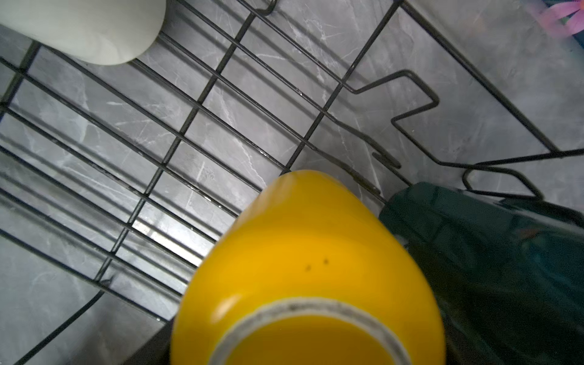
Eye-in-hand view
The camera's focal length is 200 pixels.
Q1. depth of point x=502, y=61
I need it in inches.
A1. Around 7.5 in

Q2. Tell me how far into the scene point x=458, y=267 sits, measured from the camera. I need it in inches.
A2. Around 3.8 in

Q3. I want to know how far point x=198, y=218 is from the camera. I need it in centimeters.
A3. Around 17.9 cm

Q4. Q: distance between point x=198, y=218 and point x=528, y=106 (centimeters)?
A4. Around 32.5 cm

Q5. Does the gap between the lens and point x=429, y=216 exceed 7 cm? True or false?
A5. True

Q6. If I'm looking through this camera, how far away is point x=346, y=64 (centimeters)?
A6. Around 17.7 cm

